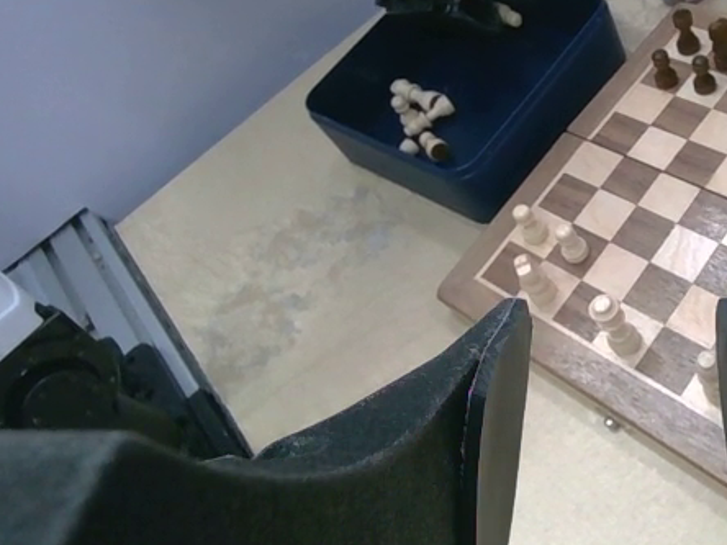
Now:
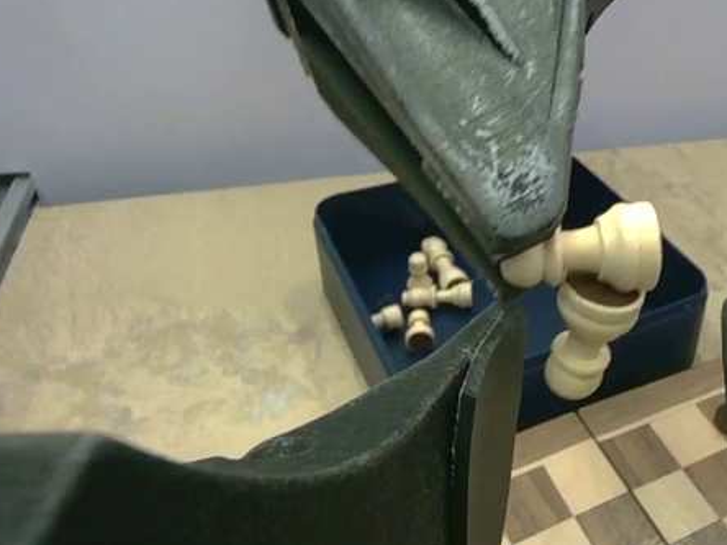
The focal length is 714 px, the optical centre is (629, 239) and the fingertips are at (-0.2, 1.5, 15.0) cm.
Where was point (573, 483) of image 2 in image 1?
[588, 171]
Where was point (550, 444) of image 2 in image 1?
[561, 158]
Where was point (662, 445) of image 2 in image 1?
[631, 119]
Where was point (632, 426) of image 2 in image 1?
[606, 119]
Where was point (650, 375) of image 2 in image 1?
[601, 81]
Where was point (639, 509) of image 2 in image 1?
[636, 162]
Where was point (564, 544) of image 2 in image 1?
[601, 204]
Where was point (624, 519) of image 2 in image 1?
[630, 172]
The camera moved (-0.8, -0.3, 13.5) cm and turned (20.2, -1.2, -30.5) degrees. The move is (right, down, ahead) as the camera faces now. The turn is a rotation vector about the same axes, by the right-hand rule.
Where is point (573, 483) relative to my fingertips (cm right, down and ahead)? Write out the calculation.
Same point in image 1: (588, 171)
Lens distortion: small
With the camera's turn undone = (588, 171) rotated by (-20.2, 1.2, 30.5) degrees = (576, 407)
Shift in y = 407 - 483 = -76 px
Pixels from centre = 407 - 239 = 168 px
Depth = (focal length * move down - pixels from centre * move ahead) / shift = (714 * (-0.3) - 168 * 13.5) / (-76) = (-214.2 - 2268) / (-76) = -2482.2 / (-76) = 32.7 cm
Right of the camera = (x - centre x) * depth / focal length = (573 - 629) * 32.7 / 714 = -2.6 cm
Down from the camera = (y - centre y) * depth / focal length = (483 - 239) * 32.7 / 714 = 11.2 cm
From the fingertips = (right, down, depth) - fingertips = (-2.6, 11.2, 32.7) - (-0.2, 1.5, 15.0) = (-2.4, 9.7, 17.7) cm
If I closed now, would that point be between the fingertips? no
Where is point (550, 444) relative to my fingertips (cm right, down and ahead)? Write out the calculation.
Same point in image 1: (561, 158)
Lens distortion: small
With the camera's turn undone = (561, 158) rotated by (-20.2, 1.2, 30.5) degrees = (559, 381)
Shift in y = 381 - 444 = -63 px
Pixels from centre = 381 - 239 = 142 px
Depth = (focal length * move down - pixels from centre * move ahead) / shift = (714 * (-0.3) - 142 * 13.5) / (-63) = (-214.2 - 1917) / (-63) = -2131.2 / (-63) = 33.8 cm
Right of the camera = (x - centre x) * depth / focal length = (550 - 629) * 33.8 / 714 = -3.7 cm
Down from the camera = (y - centre y) * depth / focal length = (444 - 239) * 33.8 / 714 = 9.7 cm
From the fingertips = (right, down, depth) - fingertips = (-3.7, 9.7, 33.8) - (-0.2, 1.5, 15.0) = (-3.5, 8.2, 18.8) cm
If I closed now, would that point be between the fingertips? no
